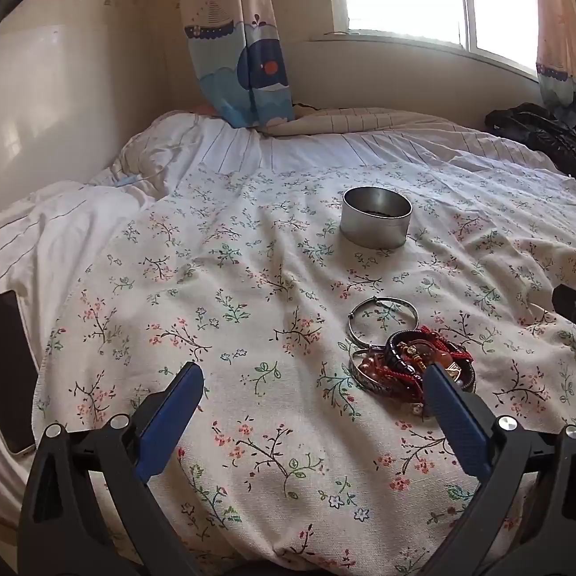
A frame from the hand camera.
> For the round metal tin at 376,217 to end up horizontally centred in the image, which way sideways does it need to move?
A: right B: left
B
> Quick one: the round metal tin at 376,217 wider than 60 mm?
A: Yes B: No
A
